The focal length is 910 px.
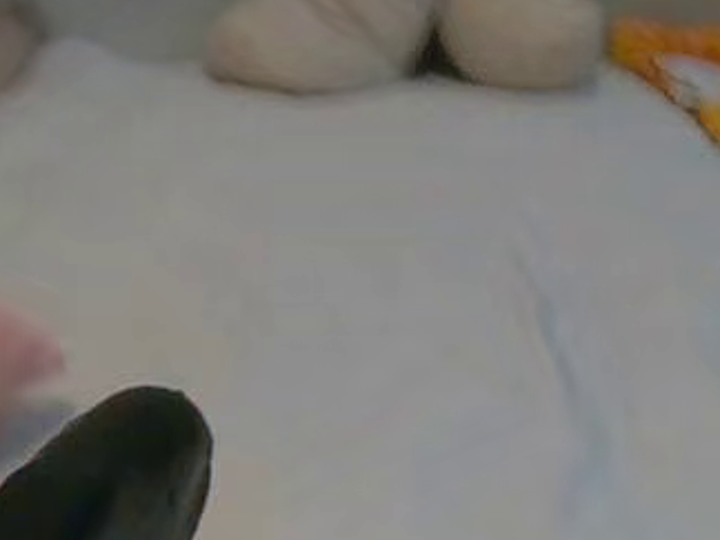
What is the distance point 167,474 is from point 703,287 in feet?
1.905

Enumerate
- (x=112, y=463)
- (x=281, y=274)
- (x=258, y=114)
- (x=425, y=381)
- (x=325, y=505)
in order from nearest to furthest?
1. (x=112, y=463)
2. (x=325, y=505)
3. (x=425, y=381)
4. (x=281, y=274)
5. (x=258, y=114)

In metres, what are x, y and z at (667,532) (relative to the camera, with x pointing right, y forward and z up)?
(0.134, 0.383, -0.115)

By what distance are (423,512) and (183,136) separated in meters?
0.583

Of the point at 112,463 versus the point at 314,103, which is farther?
the point at 314,103

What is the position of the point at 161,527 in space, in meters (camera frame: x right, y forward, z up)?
(-0.019, 0.087, -0.025)

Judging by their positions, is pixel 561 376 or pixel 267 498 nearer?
pixel 267 498

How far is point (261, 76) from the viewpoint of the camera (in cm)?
104.8

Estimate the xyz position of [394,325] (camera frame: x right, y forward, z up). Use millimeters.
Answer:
(21, 554, -35)

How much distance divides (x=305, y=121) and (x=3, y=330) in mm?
579

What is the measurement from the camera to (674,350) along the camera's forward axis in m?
0.533

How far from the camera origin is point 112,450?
85 mm

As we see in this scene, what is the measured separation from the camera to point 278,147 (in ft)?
2.836

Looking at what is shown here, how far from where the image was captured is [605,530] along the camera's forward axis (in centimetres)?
38.5

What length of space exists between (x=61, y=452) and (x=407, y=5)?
3.446 feet

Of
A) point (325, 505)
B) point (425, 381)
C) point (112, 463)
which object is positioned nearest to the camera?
point (112, 463)

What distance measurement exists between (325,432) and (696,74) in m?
0.848

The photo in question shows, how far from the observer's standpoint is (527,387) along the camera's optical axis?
491 mm

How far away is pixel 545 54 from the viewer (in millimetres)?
1054

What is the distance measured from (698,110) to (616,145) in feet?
0.591

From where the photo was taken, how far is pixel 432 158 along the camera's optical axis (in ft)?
2.778

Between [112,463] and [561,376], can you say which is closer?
[112,463]

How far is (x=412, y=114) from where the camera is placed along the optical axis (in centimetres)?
96.6
